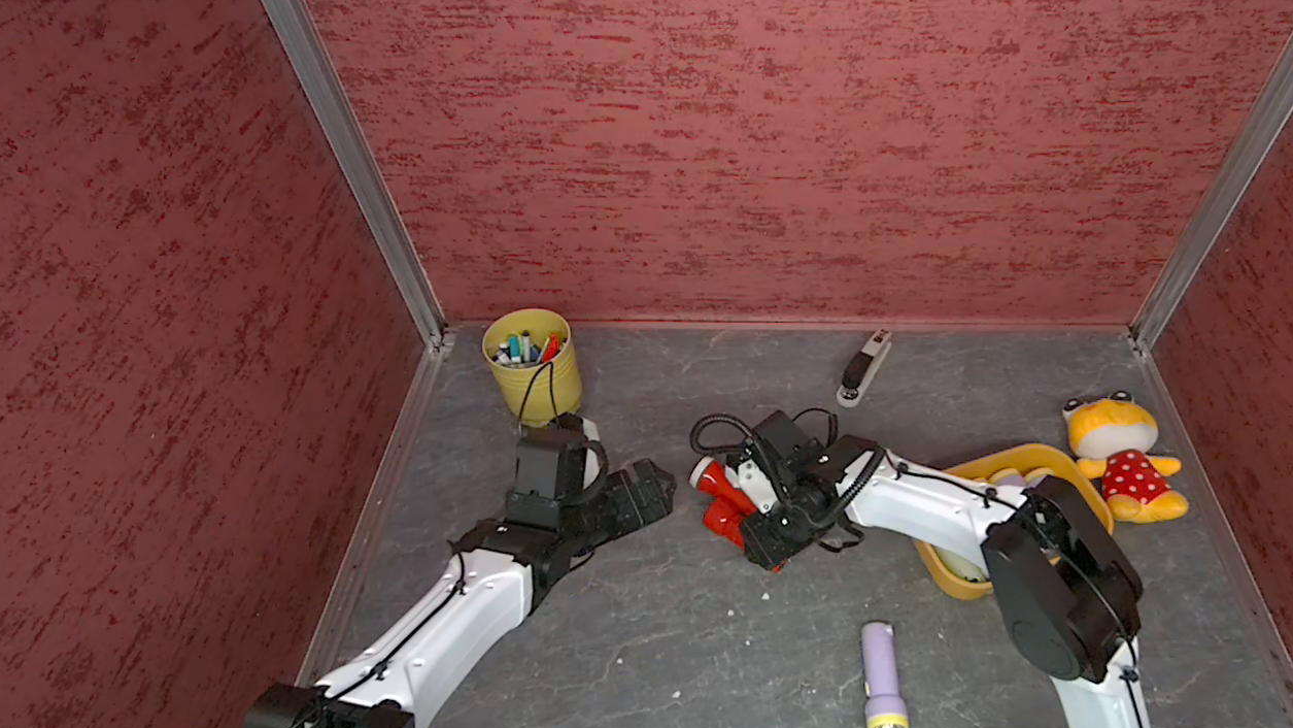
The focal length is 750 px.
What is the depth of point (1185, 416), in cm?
118.0
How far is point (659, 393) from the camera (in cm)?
114.2
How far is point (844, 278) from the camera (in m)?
1.185
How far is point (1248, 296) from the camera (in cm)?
102.8
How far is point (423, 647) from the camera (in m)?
0.498
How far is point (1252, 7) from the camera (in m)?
0.875
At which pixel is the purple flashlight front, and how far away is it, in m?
(886, 713), 0.818 m
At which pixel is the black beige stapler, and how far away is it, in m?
(861, 369), 1.117 m
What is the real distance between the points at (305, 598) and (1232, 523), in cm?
125.3
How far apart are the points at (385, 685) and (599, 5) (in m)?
0.748
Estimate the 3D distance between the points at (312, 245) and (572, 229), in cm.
33.7
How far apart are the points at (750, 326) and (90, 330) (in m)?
0.836
